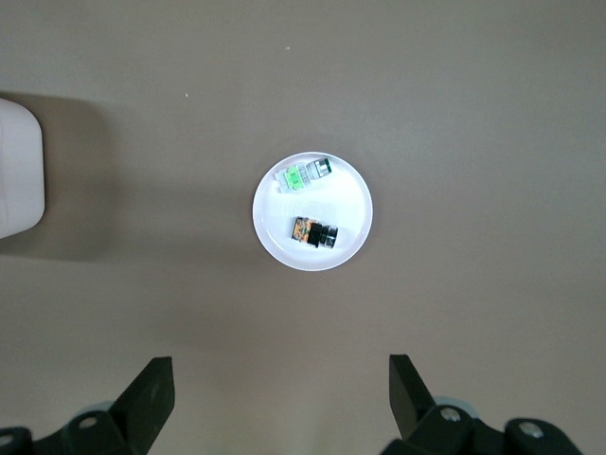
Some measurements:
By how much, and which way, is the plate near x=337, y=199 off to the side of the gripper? 6.5 cm right
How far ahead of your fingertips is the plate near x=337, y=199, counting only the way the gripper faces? about 41.8 cm
